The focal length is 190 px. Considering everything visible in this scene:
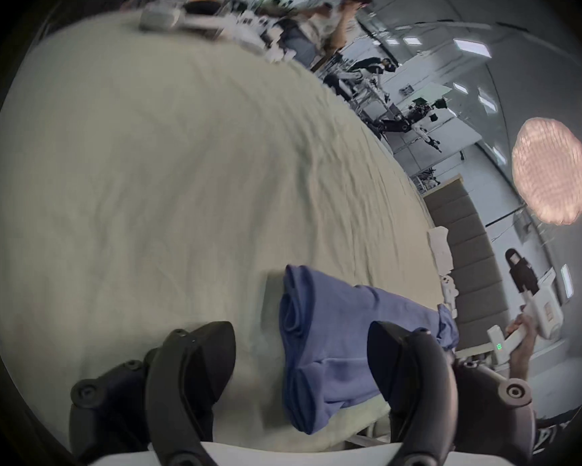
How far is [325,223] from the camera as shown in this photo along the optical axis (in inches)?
8.70

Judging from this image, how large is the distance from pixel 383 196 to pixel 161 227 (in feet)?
1.565

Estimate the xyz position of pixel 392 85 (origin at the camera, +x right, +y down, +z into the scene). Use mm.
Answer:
(2734, -4178, 3749)

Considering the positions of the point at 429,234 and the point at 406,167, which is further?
the point at 406,167

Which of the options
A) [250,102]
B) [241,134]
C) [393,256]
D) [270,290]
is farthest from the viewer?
[393,256]

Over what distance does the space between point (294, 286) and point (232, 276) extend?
4.6 centimetres

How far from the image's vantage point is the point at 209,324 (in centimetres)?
9.0

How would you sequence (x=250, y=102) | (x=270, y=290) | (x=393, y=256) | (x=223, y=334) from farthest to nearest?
(x=393, y=256) → (x=250, y=102) → (x=270, y=290) → (x=223, y=334)

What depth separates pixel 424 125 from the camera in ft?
6.412

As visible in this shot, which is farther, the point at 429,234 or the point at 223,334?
the point at 429,234

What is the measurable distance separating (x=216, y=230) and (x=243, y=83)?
0.899 ft

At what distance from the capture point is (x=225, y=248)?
5.05 inches

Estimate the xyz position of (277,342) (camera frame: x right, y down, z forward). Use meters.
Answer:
(-0.011, 0.078, 0.120)

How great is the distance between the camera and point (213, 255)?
0.120 metres

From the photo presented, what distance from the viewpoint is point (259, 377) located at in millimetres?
100

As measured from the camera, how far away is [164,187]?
0.114 m

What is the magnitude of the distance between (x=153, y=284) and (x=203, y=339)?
0.148 feet

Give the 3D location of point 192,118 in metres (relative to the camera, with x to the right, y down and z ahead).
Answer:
(-0.101, -0.115, 0.154)

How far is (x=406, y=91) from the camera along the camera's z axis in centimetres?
372.6

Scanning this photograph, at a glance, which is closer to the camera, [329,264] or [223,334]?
[223,334]

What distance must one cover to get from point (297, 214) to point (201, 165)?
10.4 centimetres

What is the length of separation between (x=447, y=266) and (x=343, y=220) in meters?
0.839

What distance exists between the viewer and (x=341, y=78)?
9.713 feet
